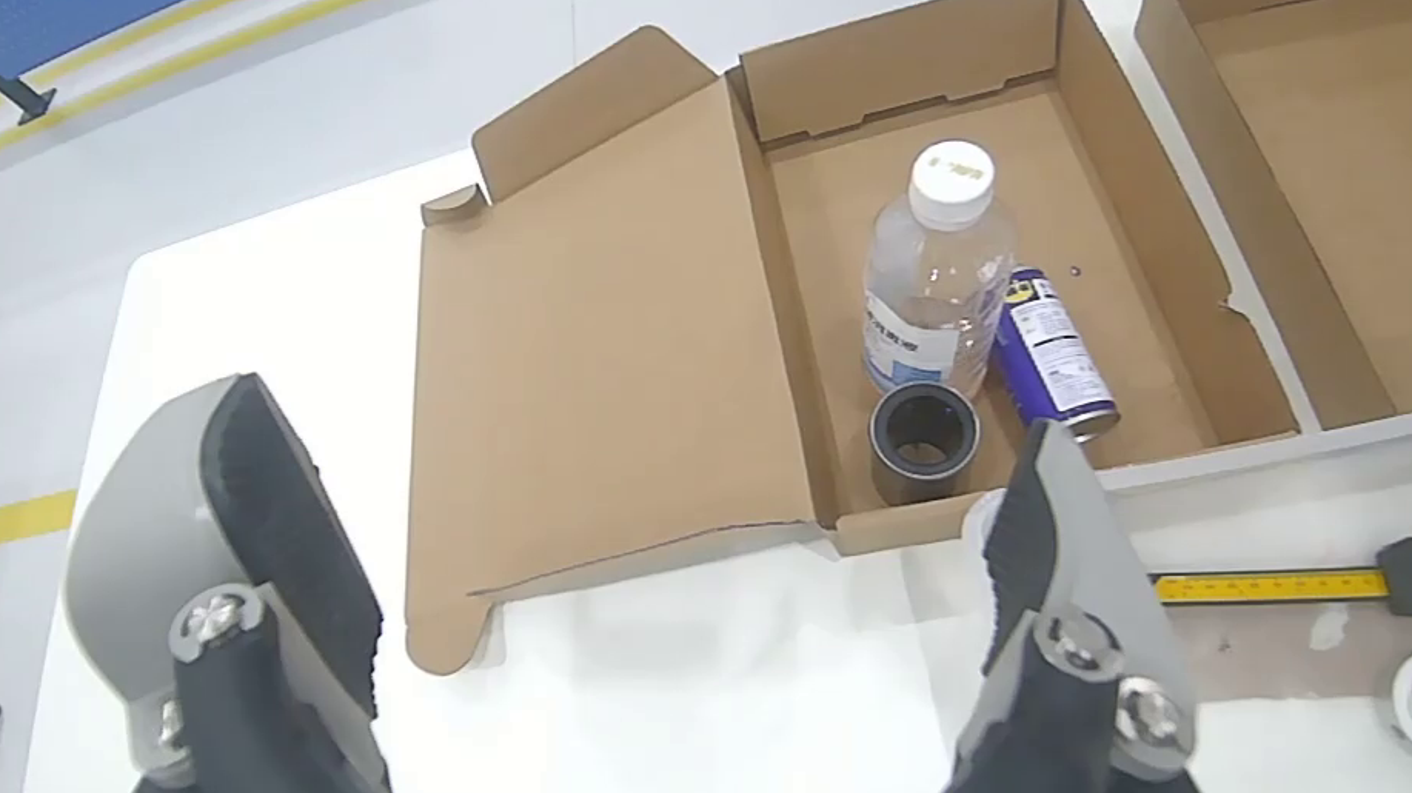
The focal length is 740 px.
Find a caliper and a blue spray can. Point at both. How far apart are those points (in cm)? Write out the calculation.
Caliper: pixel (1363, 582), depth ≈ 32.6 cm
Blue spray can: pixel (1055, 364), depth ≈ 37.1 cm
Difference across the image ≈ 16.6 cm
Depth difference = 37.1 - 32.6 = 4.5 cm
Total distance = √(difference across the image² + depth difference²) = √(16.6² + 4.5²) = 17.2 cm
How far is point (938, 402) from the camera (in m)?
0.357
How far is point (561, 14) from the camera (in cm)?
196.6
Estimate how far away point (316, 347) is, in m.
0.579
